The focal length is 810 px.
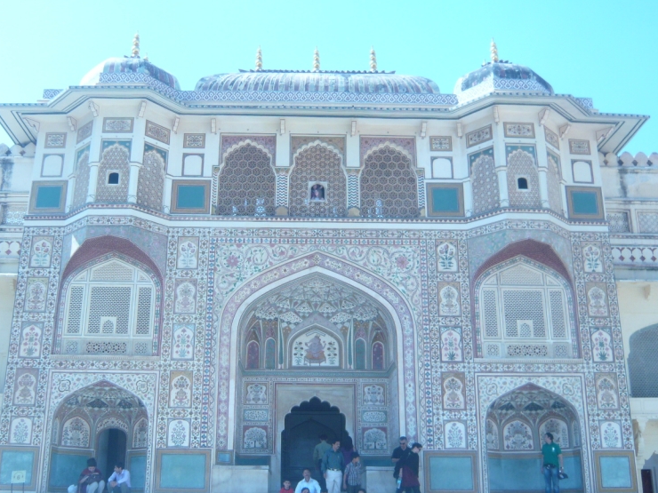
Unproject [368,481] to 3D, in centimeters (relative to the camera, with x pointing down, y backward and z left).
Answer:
(363, -1234, -61)

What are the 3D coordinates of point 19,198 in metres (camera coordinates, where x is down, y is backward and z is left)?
(-0.90, -14.95, 5.79)

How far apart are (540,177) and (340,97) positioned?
3.77 meters

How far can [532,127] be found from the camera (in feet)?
46.8

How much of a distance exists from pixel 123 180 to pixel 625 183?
371 inches

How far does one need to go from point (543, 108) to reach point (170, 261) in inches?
271

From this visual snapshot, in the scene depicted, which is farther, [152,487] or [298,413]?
[298,413]

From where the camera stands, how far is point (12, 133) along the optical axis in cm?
1504

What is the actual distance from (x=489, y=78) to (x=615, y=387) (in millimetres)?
5743

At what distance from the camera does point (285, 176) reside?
14357 mm

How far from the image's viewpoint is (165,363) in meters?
12.8

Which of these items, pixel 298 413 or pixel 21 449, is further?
pixel 298 413

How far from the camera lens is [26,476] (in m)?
12.1

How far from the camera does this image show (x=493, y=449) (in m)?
13.6

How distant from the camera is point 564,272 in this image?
44.6 ft

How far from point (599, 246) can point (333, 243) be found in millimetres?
4562

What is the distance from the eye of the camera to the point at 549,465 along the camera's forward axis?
12236 millimetres

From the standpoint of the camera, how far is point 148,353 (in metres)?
12.9

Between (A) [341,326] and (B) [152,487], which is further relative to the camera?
(A) [341,326]

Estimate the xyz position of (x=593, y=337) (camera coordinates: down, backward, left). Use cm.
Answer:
(149, -1330, -433)

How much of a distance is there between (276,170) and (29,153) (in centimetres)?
496
